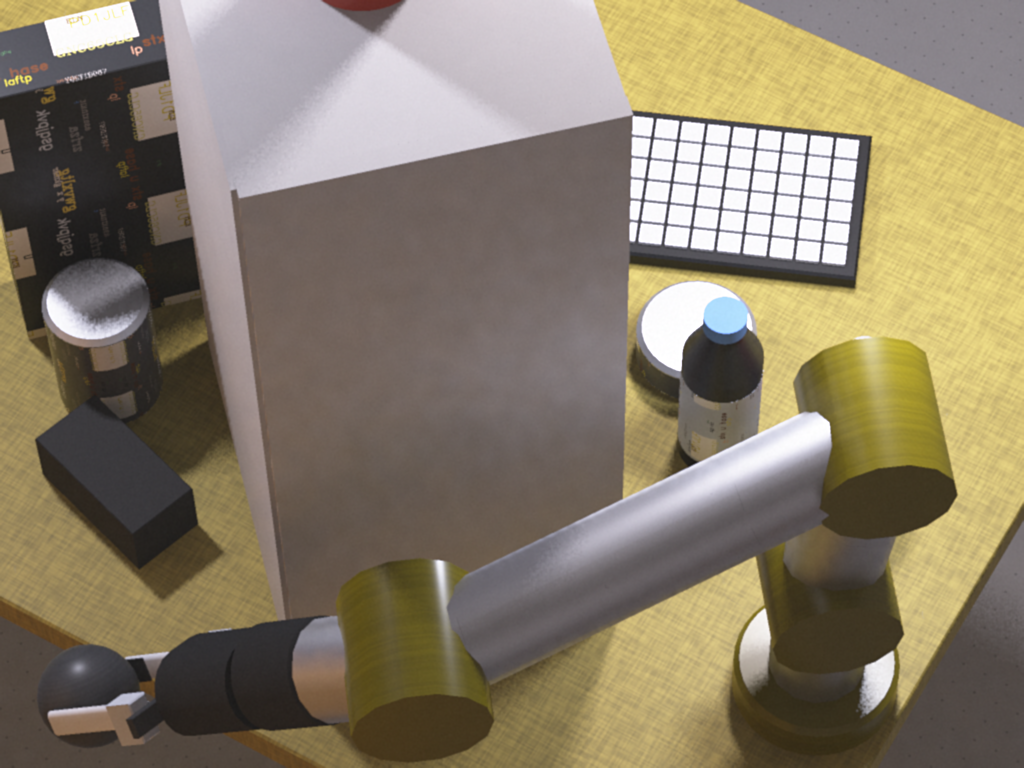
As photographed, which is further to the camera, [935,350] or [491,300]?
[935,350]

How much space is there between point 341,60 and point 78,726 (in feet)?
1.67

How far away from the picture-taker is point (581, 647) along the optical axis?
252.7 centimetres

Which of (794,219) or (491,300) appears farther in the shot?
(794,219)

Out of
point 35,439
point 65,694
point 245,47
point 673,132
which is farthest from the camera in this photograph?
point 673,132

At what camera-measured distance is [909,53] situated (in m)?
3.63

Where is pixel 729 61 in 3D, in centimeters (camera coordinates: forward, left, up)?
(279.7, -16.3, 24.2)

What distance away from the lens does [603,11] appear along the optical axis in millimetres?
2824

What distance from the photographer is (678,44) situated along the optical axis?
2806mm

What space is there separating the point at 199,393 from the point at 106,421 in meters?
0.09

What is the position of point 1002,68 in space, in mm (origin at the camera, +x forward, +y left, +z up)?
(3617, -476, 306)

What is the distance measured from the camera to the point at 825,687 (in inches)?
96.31

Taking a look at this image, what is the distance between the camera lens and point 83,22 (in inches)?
97.13

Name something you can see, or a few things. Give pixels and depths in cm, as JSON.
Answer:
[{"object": "box", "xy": [117, 481], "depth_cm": 254.6}, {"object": "ball", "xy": [85, 687], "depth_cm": 236.8}]

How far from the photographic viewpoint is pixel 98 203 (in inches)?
100.72

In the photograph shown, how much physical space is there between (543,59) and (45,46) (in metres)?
0.49

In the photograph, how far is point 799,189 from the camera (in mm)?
2711

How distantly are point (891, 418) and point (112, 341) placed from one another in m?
0.60
